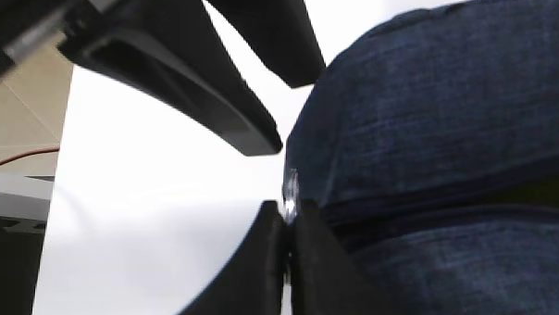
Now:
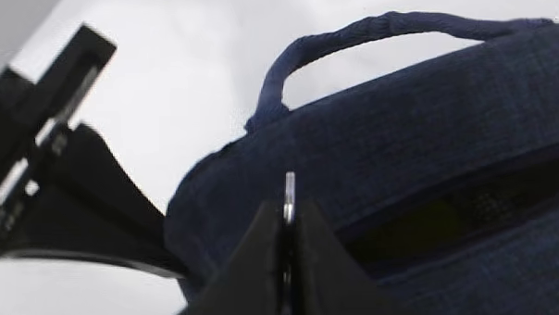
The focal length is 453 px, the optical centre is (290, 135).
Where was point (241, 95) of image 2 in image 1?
[385, 1]
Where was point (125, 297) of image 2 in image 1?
[221, 171]
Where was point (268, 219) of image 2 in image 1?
on the gripper
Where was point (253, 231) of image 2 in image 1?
on the gripper
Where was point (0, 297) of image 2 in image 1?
[98, 133]
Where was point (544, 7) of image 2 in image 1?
out of view
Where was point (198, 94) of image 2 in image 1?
out of view
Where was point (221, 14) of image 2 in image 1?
out of view
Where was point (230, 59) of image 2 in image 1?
out of view
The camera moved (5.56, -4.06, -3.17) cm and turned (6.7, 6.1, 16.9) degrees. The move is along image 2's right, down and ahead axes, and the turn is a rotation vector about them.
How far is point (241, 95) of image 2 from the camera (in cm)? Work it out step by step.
Match in image 1: (385, 1)
Lens distortion: small
With the camera's turn undone = (385, 1) rotated by (-6.7, -6.1, -16.9) degrees = (301, 44)
Shift in x = 301 - 241 = 60 px
Pixels from centre = 301 - 290 = 11 px
Depth = (focal length * move right - pixels from centre * move ahead) / shift = (453 * 5.56 - 11 * (-3.17)) / 60 = (2518.68 - (-34.87)) / 60 = 2553.55 / 60 = 42.6 cm
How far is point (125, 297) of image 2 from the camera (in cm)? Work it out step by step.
Match in image 1: (221, 171)
Lens distortion: small
With the camera's turn undone = (221, 171) rotated by (-6.7, -6.1, -16.9) degrees = (192, 252)
Shift in x = 192 - 125 = 67 px
Pixels from centre = 192 - 290 = -98 px
Depth = (focal length * move right - pixels from centre * move ahead) / shift = (453 * 5.56 - (-98) * (-3.17)) / 67 = (2518.68 - 310.66) / 67 = 2208.02 / 67 = 33.0 cm
